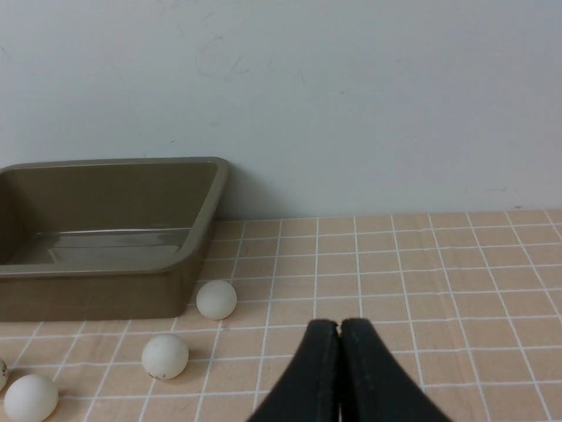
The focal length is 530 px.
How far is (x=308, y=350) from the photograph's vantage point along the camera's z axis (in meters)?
0.098

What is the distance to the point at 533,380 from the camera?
1.420 ft

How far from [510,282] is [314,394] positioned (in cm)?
51.7

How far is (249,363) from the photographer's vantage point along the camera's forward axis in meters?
0.491

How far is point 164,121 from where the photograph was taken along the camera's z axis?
2.154 feet

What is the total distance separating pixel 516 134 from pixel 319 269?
28.0cm

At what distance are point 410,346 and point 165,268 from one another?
0.234 metres

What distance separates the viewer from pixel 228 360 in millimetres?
498

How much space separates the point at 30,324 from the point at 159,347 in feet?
0.612

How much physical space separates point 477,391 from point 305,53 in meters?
0.386

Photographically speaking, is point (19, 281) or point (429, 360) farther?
point (19, 281)

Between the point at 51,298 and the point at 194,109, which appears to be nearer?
the point at 51,298

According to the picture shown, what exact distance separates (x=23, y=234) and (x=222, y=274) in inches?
11.17

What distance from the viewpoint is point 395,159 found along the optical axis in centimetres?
64.4

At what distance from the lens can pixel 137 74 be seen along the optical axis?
2.063ft

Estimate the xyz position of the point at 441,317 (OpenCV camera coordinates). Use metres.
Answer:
(0.157, 0.104, 0.509)

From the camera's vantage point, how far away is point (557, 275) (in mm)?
541

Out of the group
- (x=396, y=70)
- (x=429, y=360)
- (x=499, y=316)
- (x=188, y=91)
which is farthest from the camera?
(x=188, y=91)

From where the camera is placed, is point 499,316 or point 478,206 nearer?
point 499,316

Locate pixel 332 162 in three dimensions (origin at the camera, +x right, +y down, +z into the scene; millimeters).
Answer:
(64, -61, 658)

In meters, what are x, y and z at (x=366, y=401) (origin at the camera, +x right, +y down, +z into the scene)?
(0.013, 0.029, 0.080)

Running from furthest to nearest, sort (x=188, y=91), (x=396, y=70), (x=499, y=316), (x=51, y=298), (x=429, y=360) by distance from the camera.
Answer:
(x=188, y=91) → (x=396, y=70) → (x=51, y=298) → (x=499, y=316) → (x=429, y=360)

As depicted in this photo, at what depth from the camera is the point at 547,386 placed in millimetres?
425
